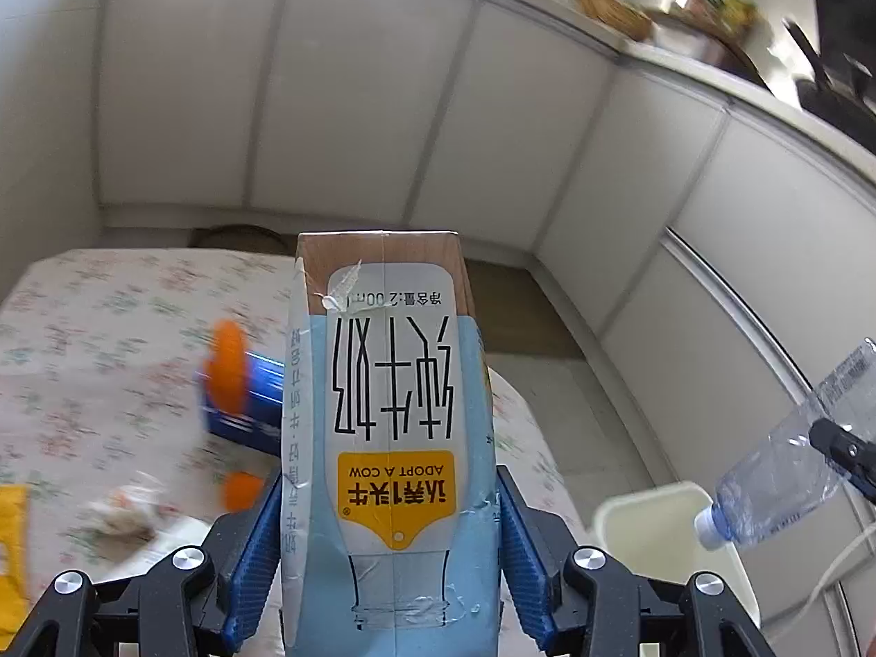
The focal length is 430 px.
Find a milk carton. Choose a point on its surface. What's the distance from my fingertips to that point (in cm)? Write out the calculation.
Where the fingertips would meet: pixel (391, 484), depth ≈ 13.1 cm
Milk carton: pixel (392, 473), depth ≈ 9.6 cm
Ahead = object depth - fingertip depth = 9.6 - 13.1 = -3.5 cm
Right of the fingertips ≈ 0.0 cm
Down from the fingertips ≈ -1.2 cm
Total distance = √(ahead² + right² + down²) = √((-3.5)² + 0.0² + (-1.2)²) = 3.7 cm
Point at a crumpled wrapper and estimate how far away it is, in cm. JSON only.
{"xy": [125, 508], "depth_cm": 23.2}
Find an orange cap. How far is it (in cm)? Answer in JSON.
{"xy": [243, 396], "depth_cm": 27.1}
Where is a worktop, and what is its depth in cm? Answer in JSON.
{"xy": [66, 362], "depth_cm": 31.0}
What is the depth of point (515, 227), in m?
1.103
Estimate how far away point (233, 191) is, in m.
0.897
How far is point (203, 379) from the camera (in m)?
0.283
